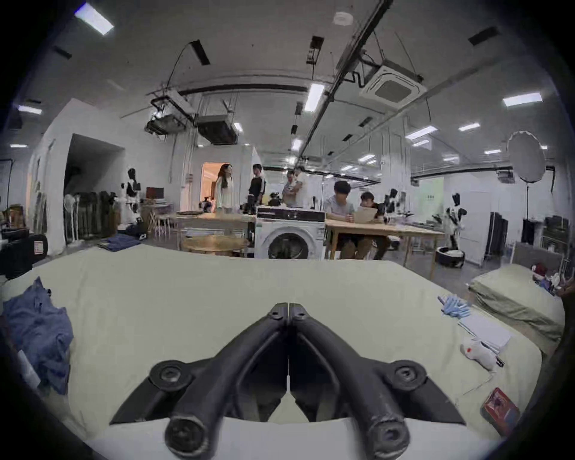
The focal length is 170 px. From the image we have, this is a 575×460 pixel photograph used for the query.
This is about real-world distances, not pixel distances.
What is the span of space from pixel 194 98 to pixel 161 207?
4094mm

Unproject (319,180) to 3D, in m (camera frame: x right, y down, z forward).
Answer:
(1.586, -2.440, 7.995)

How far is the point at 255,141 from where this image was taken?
7527mm

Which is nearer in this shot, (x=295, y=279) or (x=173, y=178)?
(x=295, y=279)

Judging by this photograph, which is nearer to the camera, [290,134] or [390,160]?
[390,160]

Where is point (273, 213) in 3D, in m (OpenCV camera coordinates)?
(-0.113, -0.136, 1.376)

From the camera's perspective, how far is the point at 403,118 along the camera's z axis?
5.109 m

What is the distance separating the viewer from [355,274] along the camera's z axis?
0.776 metres

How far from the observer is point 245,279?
2.121 ft

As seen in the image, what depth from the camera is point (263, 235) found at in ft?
4.582

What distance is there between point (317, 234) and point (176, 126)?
235.46 inches

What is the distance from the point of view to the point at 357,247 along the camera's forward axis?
2.020 m

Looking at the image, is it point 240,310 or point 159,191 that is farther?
point 159,191

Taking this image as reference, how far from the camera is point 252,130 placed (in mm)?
7185

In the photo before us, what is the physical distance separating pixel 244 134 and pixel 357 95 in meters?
5.349

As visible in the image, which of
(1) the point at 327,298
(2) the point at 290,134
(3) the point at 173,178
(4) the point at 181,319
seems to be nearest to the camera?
(4) the point at 181,319

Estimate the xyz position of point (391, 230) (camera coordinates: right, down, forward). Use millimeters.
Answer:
(1017, 3, 1468)

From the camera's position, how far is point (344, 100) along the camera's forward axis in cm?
491.8

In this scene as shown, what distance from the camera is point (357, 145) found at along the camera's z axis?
23.647ft

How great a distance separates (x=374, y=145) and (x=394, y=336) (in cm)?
825.1

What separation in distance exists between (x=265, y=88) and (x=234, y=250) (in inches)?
149.73

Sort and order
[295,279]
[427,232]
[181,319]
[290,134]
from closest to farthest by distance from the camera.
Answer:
[181,319], [295,279], [427,232], [290,134]

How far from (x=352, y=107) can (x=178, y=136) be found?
22.061ft
